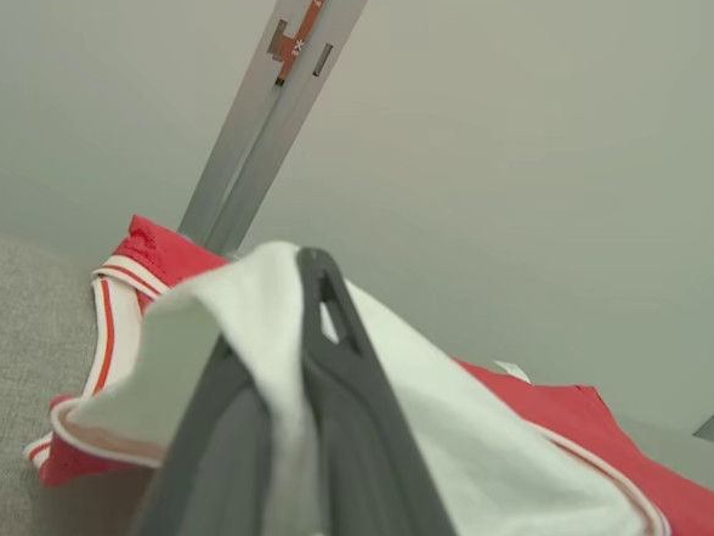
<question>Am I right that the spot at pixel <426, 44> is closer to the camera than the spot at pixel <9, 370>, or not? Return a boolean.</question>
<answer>false</answer>
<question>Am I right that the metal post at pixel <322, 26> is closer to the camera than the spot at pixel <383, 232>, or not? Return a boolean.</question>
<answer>true</answer>
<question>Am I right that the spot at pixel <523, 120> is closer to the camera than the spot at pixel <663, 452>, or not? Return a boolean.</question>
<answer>false</answer>
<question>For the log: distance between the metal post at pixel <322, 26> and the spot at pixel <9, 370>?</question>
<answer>0.456 meters</answer>
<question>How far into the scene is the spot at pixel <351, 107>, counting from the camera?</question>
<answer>0.628 meters</answer>
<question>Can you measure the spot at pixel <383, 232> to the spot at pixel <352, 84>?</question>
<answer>0.190 meters</answer>
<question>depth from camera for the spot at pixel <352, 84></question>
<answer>0.615 meters</answer>
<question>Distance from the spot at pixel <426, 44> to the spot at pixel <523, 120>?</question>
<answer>0.154 meters</answer>
